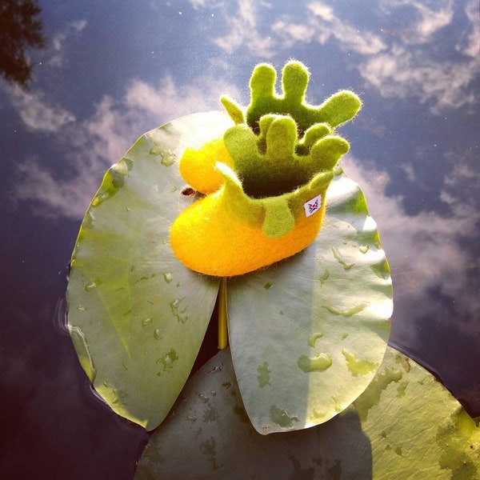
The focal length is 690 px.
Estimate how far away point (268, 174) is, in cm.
43.1
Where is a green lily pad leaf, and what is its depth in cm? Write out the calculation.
Position in the image: (324, 450)
Edge pixels: (151, 438), (478, 429)
Size in pixels = √((478 - 151)² + (438 - 429)²) = 327 px
True size ≈ 22.0 cm
Depth = focal length × true size / size in pixels = 690 × 22.0 / 327 = 46.4 cm
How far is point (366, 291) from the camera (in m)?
0.493
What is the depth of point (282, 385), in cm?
45.6
